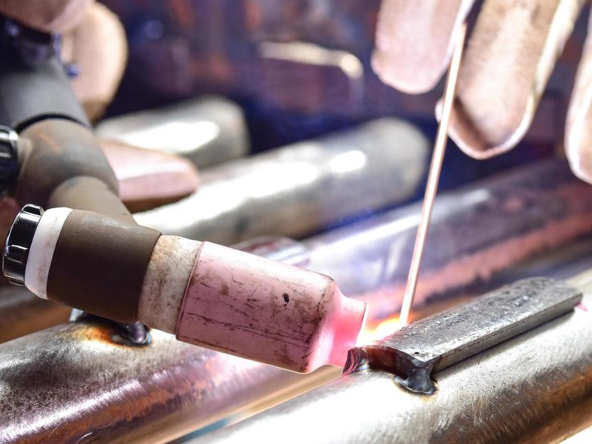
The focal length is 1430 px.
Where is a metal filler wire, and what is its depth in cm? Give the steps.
Position in the image: (435, 174)
Edge pixels: (404, 323), (465, 23)
Apparent size = √((465 − 404)² + (323 − 23)²) = 306 px
True size ≈ 9.4 cm
Distance from the camera = focal length × true size ÷ apparent size = 1430 × 9.4 ÷ 306 = 43.9 cm
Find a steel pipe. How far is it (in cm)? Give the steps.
Position in the image: (300, 187)
Edge pixels: (140, 223), (425, 150)
Apparent size = √((425 − 140)² + (223 − 150)²) = 294 px
True size ≈ 11.2 cm
Distance from the camera = focal length × true size ÷ apparent size = 1430 × 11.2 ÷ 294 = 54.5 cm
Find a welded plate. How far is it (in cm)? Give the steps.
Position in the image: (465, 331)
Edge pixels: (345, 372), (576, 289)
Apparent size = √((576 − 345)² + (372 − 289)²) = 245 px
True size ≈ 6.1 cm
Distance from the camera = focal length × true size ÷ apparent size = 1430 × 6.1 ÷ 245 = 35.6 cm
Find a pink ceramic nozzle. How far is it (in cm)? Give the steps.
Position in the image: (267, 310)
Edge pixels: (186, 290), (356, 334)
Apparent size = √((356 − 186)² + (334 − 290)²) = 176 px
True size ≈ 4.1 cm
Distance from the camera = focal length × true size ÷ apparent size = 1430 × 4.1 ÷ 176 = 33.3 cm
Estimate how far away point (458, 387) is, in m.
0.34
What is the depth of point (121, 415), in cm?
35.6
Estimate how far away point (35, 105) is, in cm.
42.2
